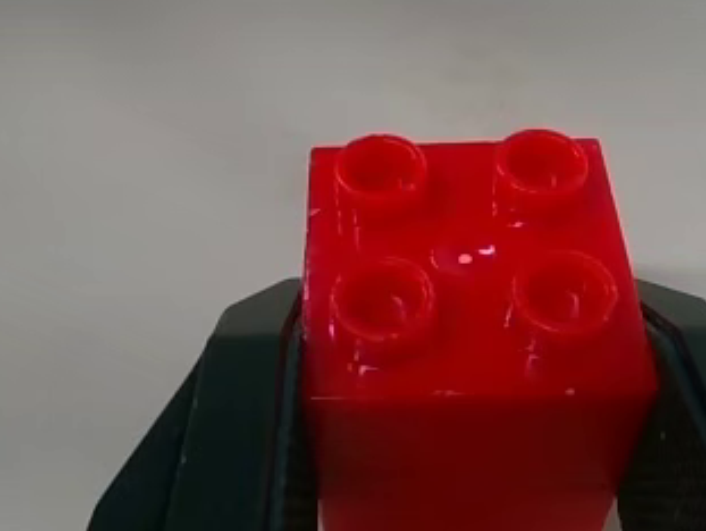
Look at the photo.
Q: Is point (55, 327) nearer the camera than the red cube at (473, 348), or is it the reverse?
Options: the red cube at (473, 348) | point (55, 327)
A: the red cube at (473, 348)
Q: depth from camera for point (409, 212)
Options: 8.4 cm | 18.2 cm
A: 8.4 cm
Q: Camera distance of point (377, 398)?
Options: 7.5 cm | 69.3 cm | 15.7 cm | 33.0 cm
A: 7.5 cm
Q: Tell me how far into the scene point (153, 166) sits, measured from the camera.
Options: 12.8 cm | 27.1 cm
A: 12.8 cm
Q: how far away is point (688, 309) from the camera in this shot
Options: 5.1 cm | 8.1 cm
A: 8.1 cm
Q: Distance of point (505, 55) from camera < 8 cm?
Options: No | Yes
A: No
